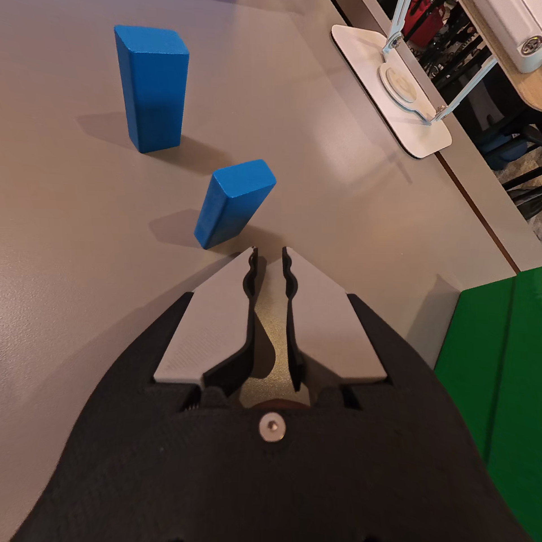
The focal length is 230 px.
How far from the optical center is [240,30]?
23.5cm

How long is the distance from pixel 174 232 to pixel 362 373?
0.131 m

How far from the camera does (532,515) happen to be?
102 millimetres

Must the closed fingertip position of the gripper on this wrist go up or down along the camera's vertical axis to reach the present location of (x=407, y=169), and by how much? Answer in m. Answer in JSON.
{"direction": "up", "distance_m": 0.119}

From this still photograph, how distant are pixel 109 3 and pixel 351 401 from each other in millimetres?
304

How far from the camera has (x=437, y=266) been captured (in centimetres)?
26.2

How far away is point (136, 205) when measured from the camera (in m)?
0.140

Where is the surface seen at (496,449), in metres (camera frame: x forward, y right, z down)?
(0.130, 0.129, 0.102)

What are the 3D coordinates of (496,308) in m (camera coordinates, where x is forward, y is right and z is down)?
(0.208, 0.206, 0.035)

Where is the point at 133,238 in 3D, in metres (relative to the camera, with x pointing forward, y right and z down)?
(0.134, -0.081, -0.019)

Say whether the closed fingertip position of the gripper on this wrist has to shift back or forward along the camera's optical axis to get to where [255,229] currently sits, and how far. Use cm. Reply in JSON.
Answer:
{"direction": "forward", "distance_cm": 2.0}

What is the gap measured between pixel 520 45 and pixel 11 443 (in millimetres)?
419

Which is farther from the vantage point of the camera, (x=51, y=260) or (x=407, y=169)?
(x=407, y=169)

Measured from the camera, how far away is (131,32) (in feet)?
0.335

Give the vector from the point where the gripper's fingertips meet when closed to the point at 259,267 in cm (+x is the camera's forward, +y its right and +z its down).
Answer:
(1.2, -0.8, 1.2)

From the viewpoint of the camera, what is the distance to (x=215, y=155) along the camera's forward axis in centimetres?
17.6

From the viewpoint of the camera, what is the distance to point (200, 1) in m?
0.221

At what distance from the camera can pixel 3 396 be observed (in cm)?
9.5

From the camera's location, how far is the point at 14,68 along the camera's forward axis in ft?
0.438

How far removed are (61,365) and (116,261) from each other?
2.15 inches

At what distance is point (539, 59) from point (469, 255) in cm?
19.4

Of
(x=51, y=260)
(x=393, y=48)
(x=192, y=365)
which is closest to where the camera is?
(x=192, y=365)

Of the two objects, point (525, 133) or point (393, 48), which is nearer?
point (393, 48)

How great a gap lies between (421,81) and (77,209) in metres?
0.569

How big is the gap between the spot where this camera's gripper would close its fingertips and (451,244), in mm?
269

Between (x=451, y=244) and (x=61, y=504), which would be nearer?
(x=61, y=504)

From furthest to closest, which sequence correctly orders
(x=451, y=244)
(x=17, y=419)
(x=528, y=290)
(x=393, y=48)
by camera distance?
1. (x=393, y=48)
2. (x=451, y=244)
3. (x=528, y=290)
4. (x=17, y=419)
